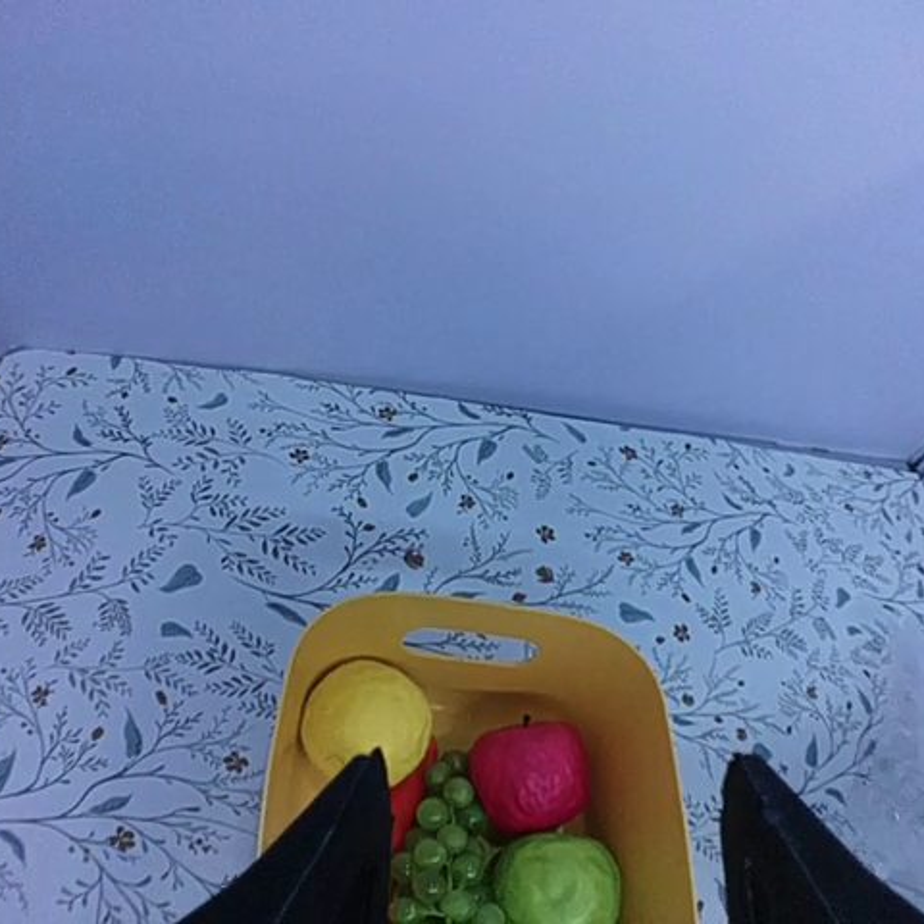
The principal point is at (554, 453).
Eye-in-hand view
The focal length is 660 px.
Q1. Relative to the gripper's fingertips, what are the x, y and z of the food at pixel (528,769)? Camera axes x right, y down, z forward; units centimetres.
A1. -1.5, 12.7, 25.0

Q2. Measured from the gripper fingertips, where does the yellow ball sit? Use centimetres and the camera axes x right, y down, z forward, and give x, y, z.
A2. -10.3, 8.6, 23.5

